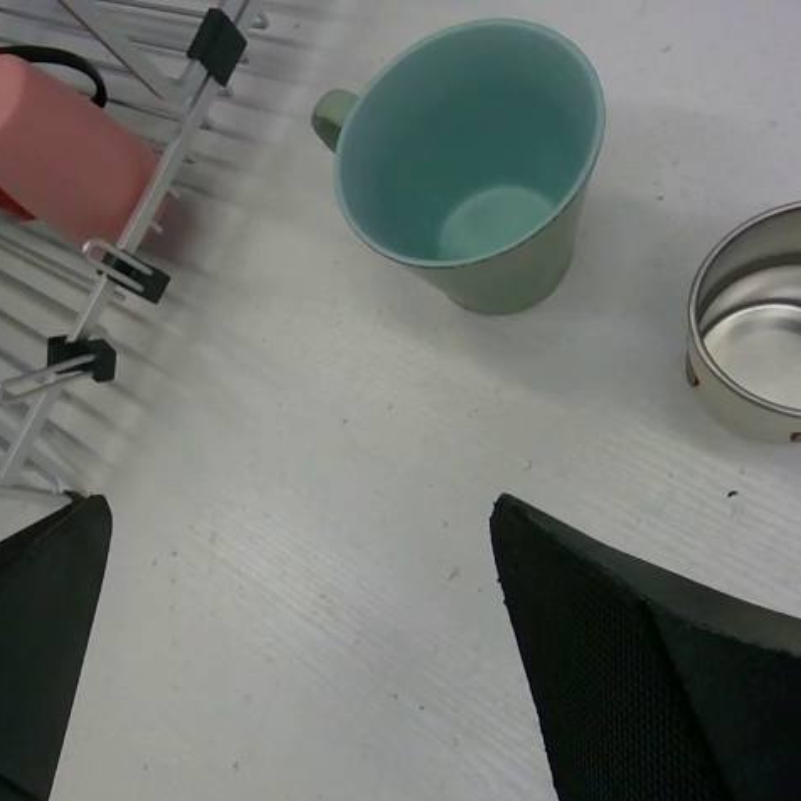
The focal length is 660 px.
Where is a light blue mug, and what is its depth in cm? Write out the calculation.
Pixel: (466, 150)
Opposite edges: (415, 46), (552, 290)
Size in pixels = sqrt((552 - 415)^2 + (290 - 46)^2) = 280 px
Physical size ≈ 12.7 cm
Depth = focal length * physical size / size in pixels = 660 * 12.7 / 280 = 29.9 cm
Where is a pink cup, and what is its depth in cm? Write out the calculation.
Pixel: (56, 152)
Opposite edges: (14, 197), (85, 99)
Size in pixels = sqrt((85 - 14)^2 + (197 - 99)^2) = 121 px
Physical size ≈ 6.5 cm
Depth = focal length * physical size / size in pixels = 660 * 6.5 / 121 = 35.5 cm
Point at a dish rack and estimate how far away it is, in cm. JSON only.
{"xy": [81, 354], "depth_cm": 37.8}
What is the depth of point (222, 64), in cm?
38.0
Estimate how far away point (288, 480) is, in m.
0.382
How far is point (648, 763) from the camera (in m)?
0.081
